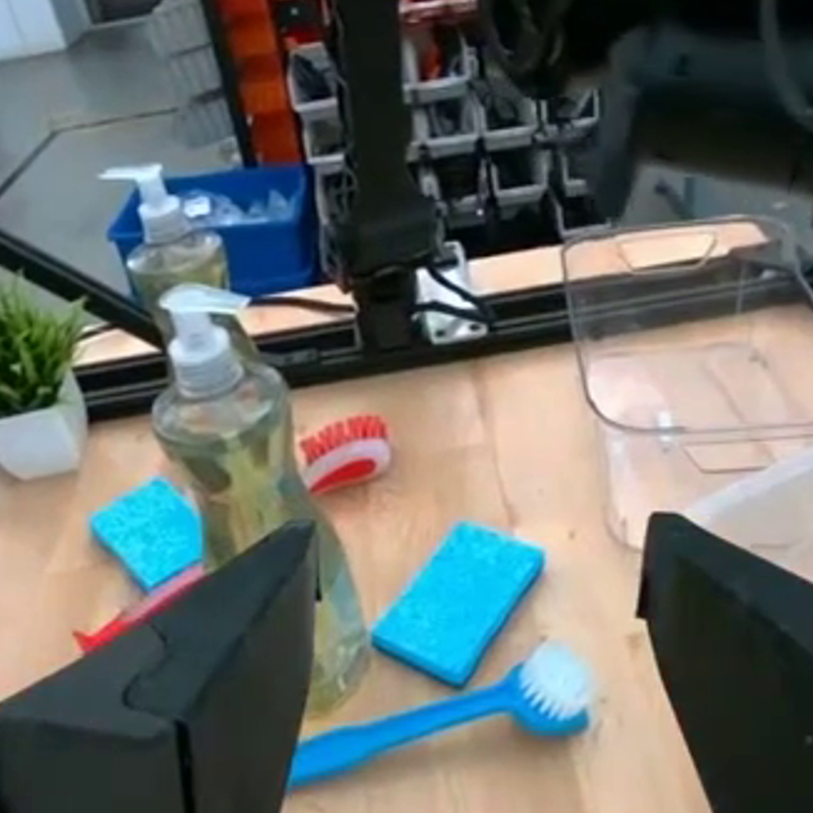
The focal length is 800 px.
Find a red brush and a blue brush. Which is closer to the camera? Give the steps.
Red brush: pixel (350, 445), depth ~ 58.8 cm
Blue brush: pixel (544, 694), depth ~ 39.9 cm
Depths: 39.9 < 58.8
Closer to the camera: blue brush
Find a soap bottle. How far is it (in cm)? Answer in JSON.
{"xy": [223, 410], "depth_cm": 34.8}
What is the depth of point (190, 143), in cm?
284.1
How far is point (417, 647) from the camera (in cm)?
45.1
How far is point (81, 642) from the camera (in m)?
0.50
